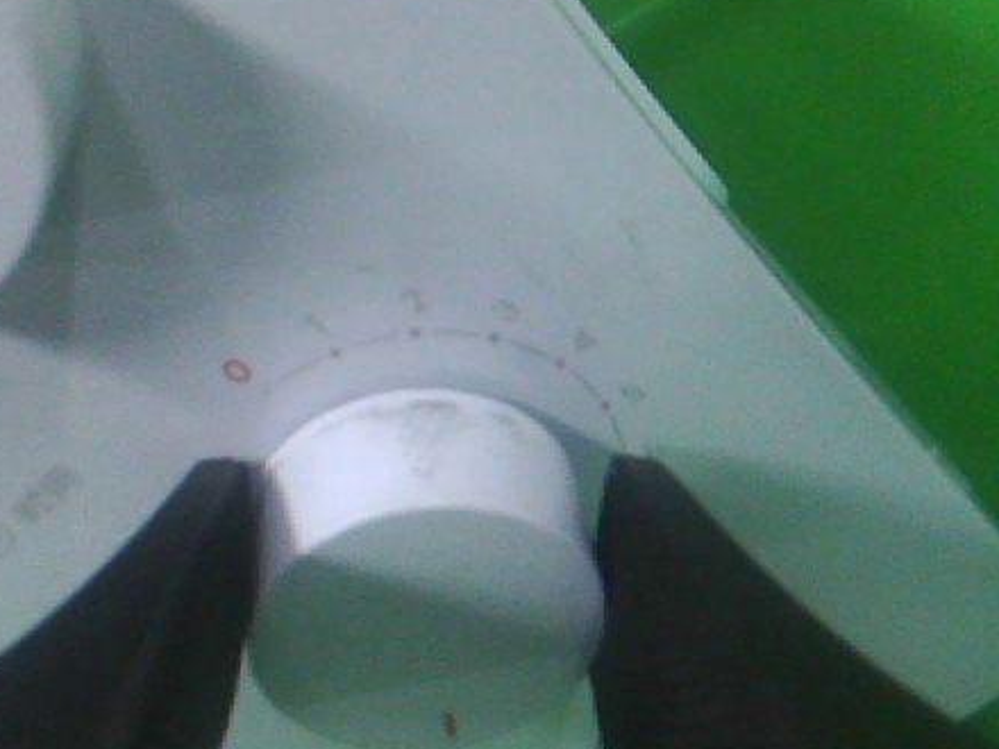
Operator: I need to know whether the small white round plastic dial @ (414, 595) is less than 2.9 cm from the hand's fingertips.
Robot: yes
